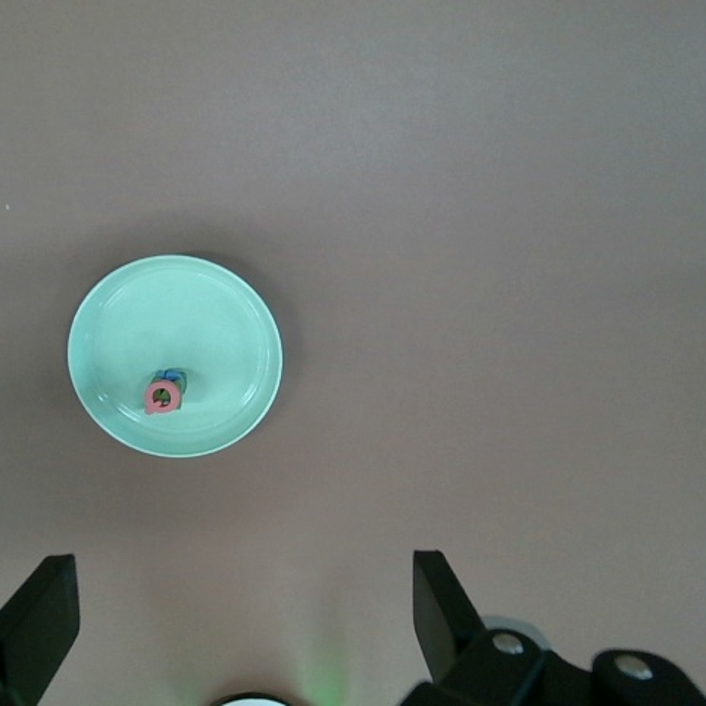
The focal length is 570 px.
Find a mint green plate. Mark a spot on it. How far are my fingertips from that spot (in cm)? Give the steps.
Where the fingertips would meet: at (245, 562), depth ≈ 16.4 cm
Mint green plate: at (163, 312), depth ≈ 53.6 cm
Forward = object depth - fingertip depth = 53.6 - 16.4 = 37.2 cm
Right of the fingertips ≈ -10.1 cm
Down from the fingertips ≈ -10.0 cm
Straight-line distance = √(forward² + right² + down²) = √(37.2² + (-10.1)² + (-10.0)²) = 39.8 cm
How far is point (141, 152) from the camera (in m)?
0.49
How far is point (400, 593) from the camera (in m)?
0.65
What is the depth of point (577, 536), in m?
0.64
